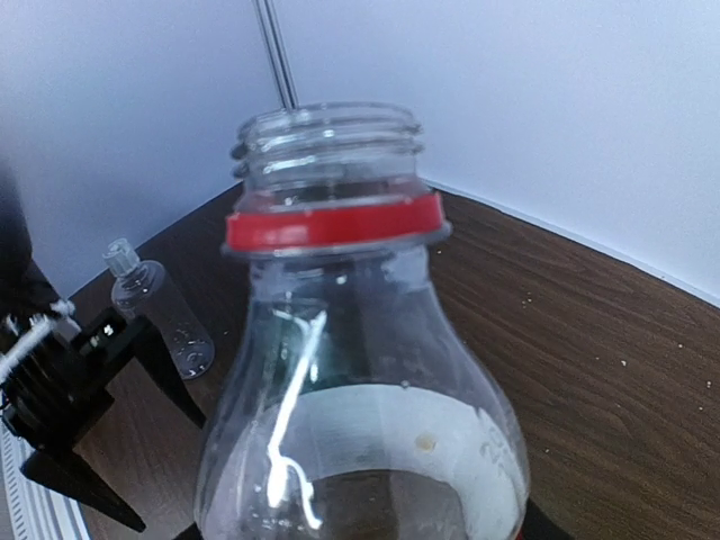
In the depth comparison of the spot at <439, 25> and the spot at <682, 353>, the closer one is the spot at <682, 353>.
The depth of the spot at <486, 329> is 16.1 in.
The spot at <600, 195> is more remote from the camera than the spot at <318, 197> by 15.4 in.
